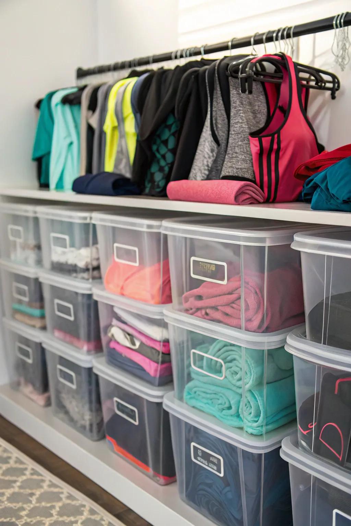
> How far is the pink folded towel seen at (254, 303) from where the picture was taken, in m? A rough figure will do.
Around 1.57 metres
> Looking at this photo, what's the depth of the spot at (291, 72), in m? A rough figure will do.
Around 1.72 metres
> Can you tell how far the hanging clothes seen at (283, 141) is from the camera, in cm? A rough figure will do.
Around 173 centimetres
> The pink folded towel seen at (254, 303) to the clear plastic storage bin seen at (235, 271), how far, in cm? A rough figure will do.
Around 8 centimetres
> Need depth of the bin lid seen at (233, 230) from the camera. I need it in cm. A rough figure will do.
Around 156 centimetres
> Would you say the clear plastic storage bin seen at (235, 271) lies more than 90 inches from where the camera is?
No
